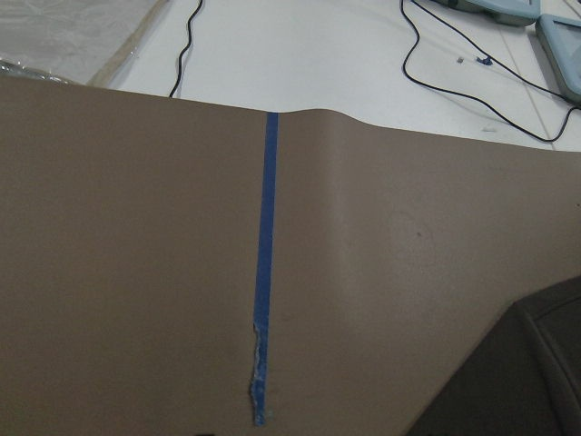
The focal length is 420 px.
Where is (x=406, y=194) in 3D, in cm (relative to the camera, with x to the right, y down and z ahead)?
(9.6, -2.1, 35.3)

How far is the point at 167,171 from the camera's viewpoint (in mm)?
325

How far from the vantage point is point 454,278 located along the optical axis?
31.6 centimetres

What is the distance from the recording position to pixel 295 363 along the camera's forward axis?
0.858ft

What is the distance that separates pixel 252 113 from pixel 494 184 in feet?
0.74

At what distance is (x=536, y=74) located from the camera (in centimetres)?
69.0

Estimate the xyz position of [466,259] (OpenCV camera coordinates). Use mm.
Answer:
(136, 30, 328)

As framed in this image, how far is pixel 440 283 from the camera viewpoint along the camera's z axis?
0.31 m

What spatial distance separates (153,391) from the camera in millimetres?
239

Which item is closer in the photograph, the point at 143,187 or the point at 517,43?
the point at 143,187

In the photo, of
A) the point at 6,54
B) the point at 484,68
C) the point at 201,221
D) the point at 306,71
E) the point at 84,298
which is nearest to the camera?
the point at 84,298

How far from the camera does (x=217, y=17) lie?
0.62 m

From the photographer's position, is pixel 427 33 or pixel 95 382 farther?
pixel 427 33

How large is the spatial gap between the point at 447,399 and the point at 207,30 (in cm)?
55.4

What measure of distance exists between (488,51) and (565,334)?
556 millimetres

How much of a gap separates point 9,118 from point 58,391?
0.720 ft

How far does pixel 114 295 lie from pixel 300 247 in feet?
0.42

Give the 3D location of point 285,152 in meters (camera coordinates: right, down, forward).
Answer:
(-0.005, -0.058, 0.356)

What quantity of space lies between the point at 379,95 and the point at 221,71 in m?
0.22

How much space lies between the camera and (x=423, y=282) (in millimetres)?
310

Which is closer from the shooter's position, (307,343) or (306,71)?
(307,343)

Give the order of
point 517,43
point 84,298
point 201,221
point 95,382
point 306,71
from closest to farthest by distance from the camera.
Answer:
1. point 95,382
2. point 84,298
3. point 201,221
4. point 306,71
5. point 517,43

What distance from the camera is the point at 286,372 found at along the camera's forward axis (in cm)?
25.7
